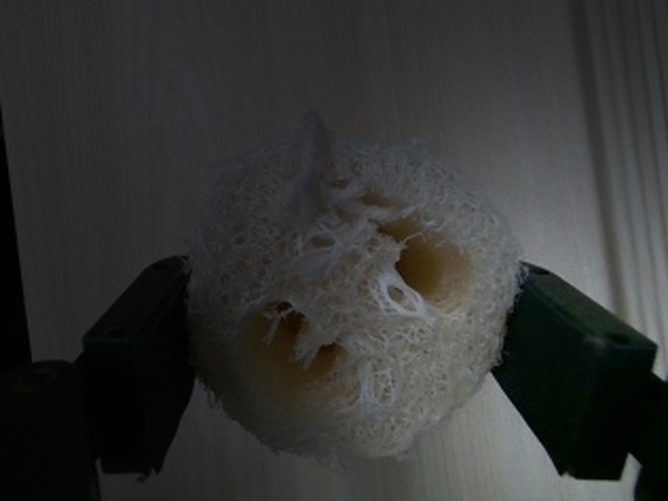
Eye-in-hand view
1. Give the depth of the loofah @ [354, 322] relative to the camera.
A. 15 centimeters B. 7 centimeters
B. 7 centimeters
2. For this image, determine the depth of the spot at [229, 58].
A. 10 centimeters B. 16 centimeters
B. 16 centimeters
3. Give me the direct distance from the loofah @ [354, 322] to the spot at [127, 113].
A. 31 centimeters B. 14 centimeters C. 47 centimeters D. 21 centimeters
B. 14 centimeters
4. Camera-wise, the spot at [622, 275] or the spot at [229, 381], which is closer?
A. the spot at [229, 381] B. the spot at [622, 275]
A. the spot at [229, 381]
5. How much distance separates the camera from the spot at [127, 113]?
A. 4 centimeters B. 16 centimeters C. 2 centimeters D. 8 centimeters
B. 16 centimeters
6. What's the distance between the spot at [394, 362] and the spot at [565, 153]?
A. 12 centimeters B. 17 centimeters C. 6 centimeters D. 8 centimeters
A. 12 centimeters
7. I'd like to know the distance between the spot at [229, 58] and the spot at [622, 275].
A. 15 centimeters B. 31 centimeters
A. 15 centimeters
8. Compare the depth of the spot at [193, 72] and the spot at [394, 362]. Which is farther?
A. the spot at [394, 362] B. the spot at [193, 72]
B. the spot at [193, 72]
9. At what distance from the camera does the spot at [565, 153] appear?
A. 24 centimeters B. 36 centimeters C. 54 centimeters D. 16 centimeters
D. 16 centimeters
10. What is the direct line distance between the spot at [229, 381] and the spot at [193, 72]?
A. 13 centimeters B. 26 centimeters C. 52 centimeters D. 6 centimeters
A. 13 centimeters
